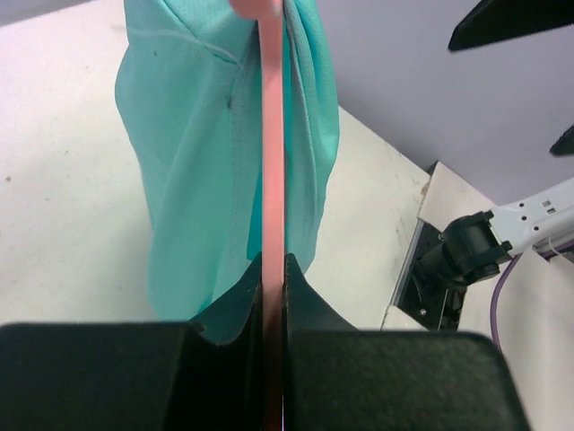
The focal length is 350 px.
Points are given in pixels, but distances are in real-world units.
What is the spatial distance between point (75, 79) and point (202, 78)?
0.491 m

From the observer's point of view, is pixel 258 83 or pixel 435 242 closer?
pixel 258 83

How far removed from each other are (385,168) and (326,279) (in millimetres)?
305

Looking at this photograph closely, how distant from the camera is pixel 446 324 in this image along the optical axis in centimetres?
55.4

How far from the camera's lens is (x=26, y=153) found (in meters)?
0.426

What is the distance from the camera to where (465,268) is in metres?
0.477

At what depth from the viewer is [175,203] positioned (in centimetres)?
18.3

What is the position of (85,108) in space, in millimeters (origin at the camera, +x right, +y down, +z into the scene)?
(-295, -157, 493)

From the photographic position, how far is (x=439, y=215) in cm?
68.7

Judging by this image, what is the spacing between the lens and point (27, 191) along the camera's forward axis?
15.88 inches

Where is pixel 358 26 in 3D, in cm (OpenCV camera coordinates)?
(12.9, -37.6, 68.1)

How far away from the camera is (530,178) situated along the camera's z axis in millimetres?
714

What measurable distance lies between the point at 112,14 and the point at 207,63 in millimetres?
634

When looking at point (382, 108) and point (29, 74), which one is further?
point (382, 108)

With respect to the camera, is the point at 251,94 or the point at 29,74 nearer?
the point at 251,94

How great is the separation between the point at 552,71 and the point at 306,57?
668mm

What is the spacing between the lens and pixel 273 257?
0.107 meters
